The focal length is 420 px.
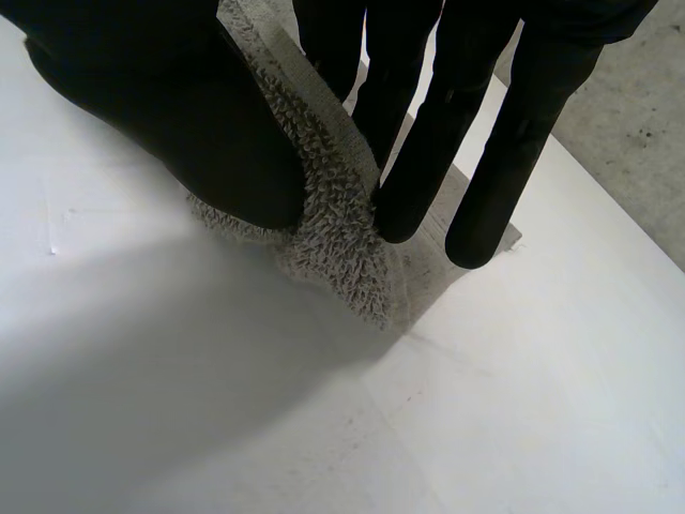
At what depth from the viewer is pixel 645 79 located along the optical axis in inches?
20.23

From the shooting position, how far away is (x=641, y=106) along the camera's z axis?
523mm

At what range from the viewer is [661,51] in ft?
1.630

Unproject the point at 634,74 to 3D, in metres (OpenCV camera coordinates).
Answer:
(0.368, -0.223, 0.520)

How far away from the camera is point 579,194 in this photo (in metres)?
0.487

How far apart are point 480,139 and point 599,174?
0.844 feet

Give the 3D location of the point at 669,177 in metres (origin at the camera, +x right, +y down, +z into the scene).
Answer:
(0.413, -0.095, 0.521)

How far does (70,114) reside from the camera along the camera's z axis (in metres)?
0.203

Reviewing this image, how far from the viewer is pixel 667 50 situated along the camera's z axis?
49.4cm

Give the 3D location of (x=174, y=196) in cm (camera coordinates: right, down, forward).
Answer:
(-7.9, -2.8, 20.4)

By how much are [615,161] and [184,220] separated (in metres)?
0.578

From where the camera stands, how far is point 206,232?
0.201 metres

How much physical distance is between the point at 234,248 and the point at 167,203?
0.038 m

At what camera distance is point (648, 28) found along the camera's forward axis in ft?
1.641

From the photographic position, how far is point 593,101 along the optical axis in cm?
55.7

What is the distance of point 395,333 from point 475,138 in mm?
281
